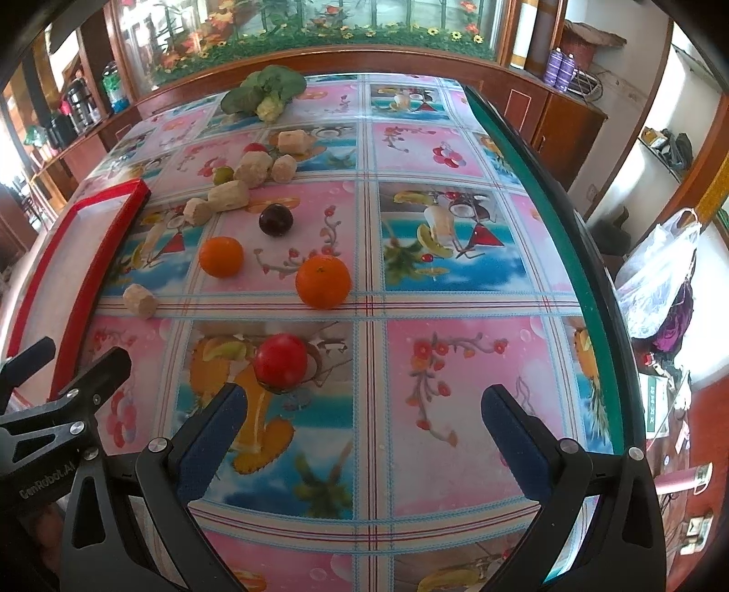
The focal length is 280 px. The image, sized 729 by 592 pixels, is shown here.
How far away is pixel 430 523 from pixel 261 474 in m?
0.101

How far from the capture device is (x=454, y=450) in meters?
0.142

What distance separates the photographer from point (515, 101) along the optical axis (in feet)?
2.942

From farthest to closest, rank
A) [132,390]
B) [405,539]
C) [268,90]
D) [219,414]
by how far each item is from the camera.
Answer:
1. [268,90]
2. [132,390]
3. [405,539]
4. [219,414]

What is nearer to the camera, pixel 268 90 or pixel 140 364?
pixel 140 364

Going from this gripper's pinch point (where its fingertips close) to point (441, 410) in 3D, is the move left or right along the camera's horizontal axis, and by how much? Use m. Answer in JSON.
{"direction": "right", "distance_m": 0.046}

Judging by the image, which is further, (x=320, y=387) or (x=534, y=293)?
(x=534, y=293)

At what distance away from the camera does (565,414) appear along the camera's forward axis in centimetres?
14.6

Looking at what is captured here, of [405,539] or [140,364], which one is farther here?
[140,364]

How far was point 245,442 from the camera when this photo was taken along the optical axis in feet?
0.470

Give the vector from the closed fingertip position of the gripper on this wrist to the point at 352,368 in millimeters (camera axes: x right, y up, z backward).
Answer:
(-7, -3, -40)

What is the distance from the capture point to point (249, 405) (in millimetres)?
155

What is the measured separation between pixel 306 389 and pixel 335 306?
0.059 meters

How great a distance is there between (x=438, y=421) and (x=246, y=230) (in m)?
0.212

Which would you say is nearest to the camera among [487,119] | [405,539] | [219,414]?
[219,414]

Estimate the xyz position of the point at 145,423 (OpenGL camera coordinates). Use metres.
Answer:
(-0.156, -0.086, -0.142)

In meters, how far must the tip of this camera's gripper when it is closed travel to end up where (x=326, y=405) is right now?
0.043

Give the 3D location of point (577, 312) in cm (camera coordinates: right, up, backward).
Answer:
(18.2, -0.7, -18.7)

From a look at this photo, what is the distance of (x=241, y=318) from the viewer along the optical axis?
0.185 metres

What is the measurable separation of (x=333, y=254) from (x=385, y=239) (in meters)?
0.043

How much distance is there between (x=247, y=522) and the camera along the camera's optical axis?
11.5 centimetres

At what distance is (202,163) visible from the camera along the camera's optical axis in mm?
290

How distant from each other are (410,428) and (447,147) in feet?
1.038

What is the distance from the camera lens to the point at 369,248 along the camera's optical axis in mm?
216

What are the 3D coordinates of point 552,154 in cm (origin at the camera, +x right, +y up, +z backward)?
(96.4, 75.8, -102.7)

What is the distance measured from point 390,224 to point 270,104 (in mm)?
281

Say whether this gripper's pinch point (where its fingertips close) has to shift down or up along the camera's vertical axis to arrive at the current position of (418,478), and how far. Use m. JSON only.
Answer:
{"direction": "down", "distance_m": 0.062}
